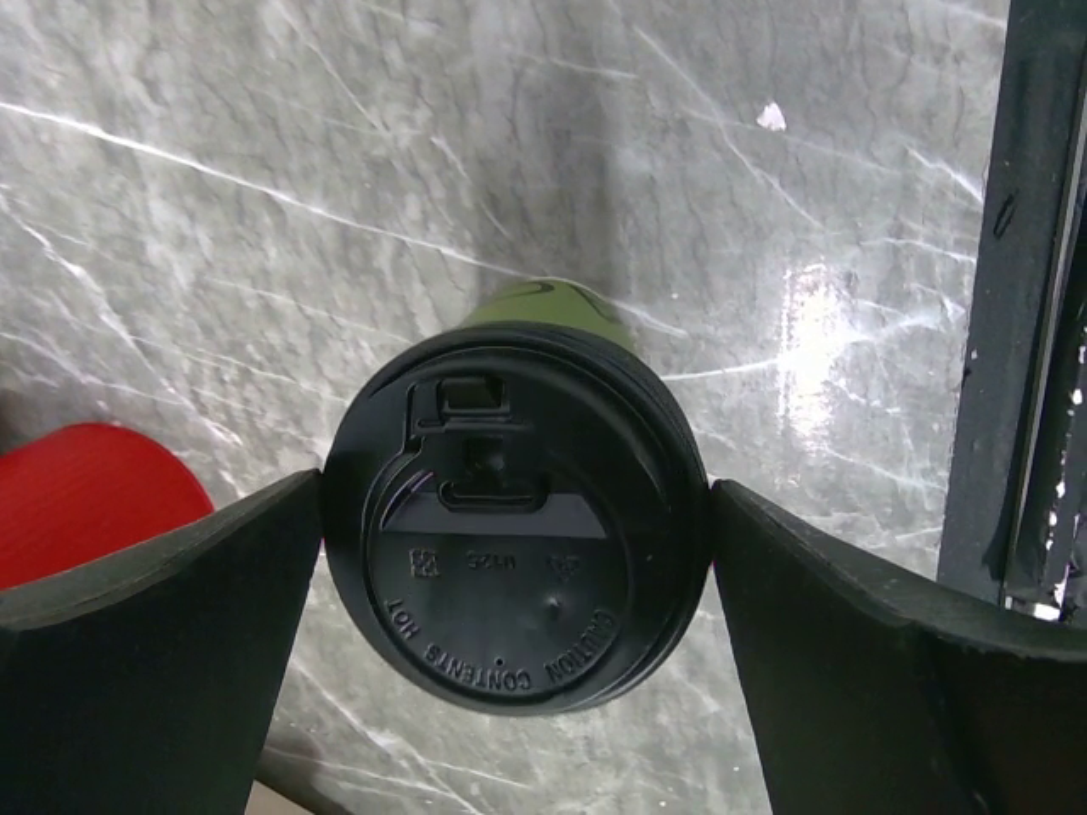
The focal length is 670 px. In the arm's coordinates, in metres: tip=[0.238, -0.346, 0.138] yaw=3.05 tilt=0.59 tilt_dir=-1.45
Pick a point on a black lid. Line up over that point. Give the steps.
Black lid: at (515, 496)
Going straight down, the gripper lands at: (514, 490)
Gap right in the image ~ 0.003 m
Gap up in the image ~ 0.005 m
Image right, in the arm's axes = (cos(yaw), sin(yaw)) = (cos(3.05), sin(3.05)) = (-0.996, 0.091)
Image up, in the arm's axes = (-sin(yaw), cos(yaw)) = (-0.091, -0.996)
Move = gap right * image right + gap up * image up = 0.003 * (-0.996, 0.091) + 0.005 * (-0.091, -0.996) = (-0.003, -0.005) m
New position = tip + move = (0.238, -0.346) + (-0.003, -0.005) = (0.235, -0.351) m
Distance to move = sqrt((-0.003)**2 + (-0.005)**2) = 0.006 m
Lined up before moving (within 0.02 m)? 0.006 < 0.02, so yes
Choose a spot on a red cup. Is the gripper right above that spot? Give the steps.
Red cup: at (89, 491)
Going straight down, the gripper lands at: (514, 490)
Gap right in the image ~ -0.196 m
Gap up in the image ~ -0.053 m
Image right, in the arm's axes = (cos(yaw), sin(yaw)) = (cos(3.05), sin(3.05)) = (-0.996, 0.091)
Image up, in the arm's axes = (-sin(yaw), cos(yaw)) = (-0.091, -0.996)
Move = gap right * image right + gap up * image up = -0.196 * (-0.996, 0.091) + (-0.053) * (-0.091, -0.996) = (0.200, 0.035) m
New position = tip + move = (0.238, -0.346) + (0.200, 0.035) = (0.438, -0.311) m
Distance to move = sqrt(0.200**2 + 0.035**2) = 0.203 m
Lined up (within 0.02 m)? 0.203 >= 0.02, so no
